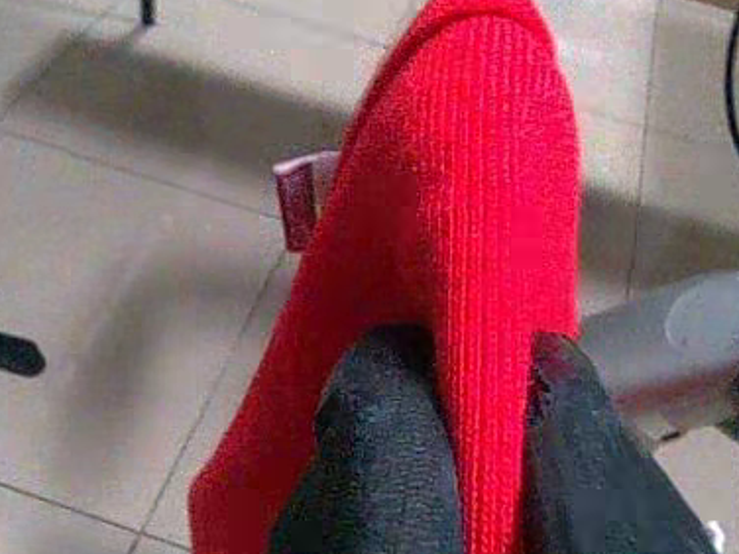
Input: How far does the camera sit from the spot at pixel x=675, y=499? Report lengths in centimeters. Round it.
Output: About 6 cm
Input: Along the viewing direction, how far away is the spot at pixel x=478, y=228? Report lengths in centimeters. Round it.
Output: About 7 cm
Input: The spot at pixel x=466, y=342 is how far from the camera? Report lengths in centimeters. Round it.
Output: About 7 cm
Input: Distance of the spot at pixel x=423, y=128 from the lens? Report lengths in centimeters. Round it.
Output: About 8 cm
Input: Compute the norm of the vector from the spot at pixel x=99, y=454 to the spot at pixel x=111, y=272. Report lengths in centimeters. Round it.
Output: About 26 cm
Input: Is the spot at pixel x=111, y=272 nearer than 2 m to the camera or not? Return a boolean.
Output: True
